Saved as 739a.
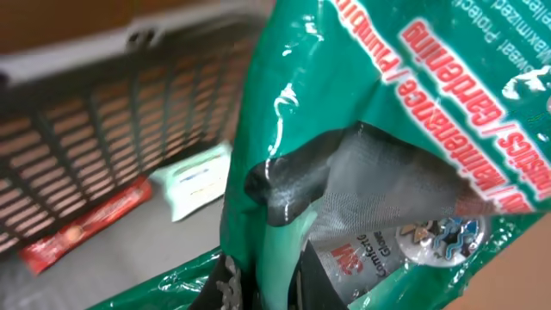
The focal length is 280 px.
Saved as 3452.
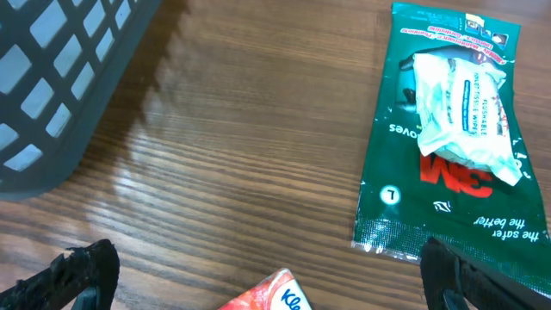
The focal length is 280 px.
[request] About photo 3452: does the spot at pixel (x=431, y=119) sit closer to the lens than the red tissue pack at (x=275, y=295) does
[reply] no
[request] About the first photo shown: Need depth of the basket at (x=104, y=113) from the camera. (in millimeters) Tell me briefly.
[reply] Roughly 244 millimetres.
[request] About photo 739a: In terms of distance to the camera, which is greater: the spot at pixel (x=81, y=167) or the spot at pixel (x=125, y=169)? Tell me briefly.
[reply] Looks like the spot at pixel (x=125, y=169).
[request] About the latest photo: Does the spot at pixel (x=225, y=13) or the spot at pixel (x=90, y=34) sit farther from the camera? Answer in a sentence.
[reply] The spot at pixel (x=225, y=13) is deeper.
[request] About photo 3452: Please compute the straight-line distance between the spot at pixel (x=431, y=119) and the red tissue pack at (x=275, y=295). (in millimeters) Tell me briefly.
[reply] Looks like 175 millimetres.
